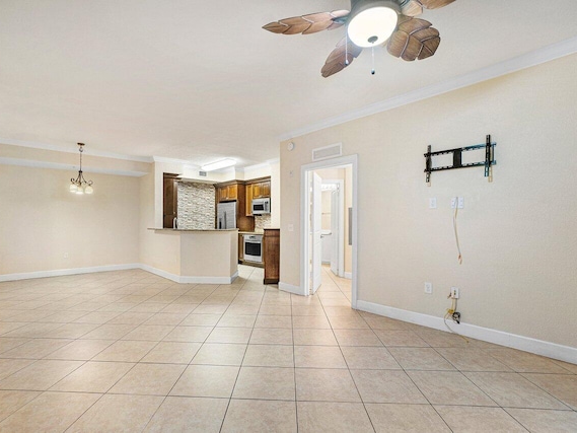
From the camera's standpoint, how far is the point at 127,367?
2204mm

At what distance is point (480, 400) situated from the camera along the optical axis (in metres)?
1.92

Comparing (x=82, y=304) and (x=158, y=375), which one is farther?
(x=82, y=304)

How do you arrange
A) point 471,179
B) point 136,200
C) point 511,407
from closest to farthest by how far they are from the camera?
point 511,407
point 471,179
point 136,200

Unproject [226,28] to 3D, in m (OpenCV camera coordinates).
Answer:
(-0.49, -1.48, 2.10)

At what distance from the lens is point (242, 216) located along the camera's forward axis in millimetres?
7763

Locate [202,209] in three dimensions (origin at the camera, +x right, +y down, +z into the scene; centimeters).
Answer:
(-260, -21, 796)

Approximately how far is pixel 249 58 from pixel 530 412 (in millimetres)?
3406

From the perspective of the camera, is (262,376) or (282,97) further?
(282,97)

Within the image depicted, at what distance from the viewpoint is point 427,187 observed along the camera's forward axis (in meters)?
3.22

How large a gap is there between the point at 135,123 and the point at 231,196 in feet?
13.1

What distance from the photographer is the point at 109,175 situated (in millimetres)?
6387

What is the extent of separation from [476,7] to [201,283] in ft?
17.2

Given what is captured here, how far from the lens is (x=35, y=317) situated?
3258 mm

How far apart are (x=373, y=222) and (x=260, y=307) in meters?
1.97

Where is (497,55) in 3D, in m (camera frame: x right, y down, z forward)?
(1.90, -1.47, 2.56)

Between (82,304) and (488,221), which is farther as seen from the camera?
(82,304)

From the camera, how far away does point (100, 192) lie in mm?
6272

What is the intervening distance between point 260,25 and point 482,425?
10.2 ft

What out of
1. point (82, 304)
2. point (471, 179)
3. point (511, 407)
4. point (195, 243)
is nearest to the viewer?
point (511, 407)

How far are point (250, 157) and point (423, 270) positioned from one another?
14.9 ft

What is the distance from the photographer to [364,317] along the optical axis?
3492mm

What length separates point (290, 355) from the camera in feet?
8.14
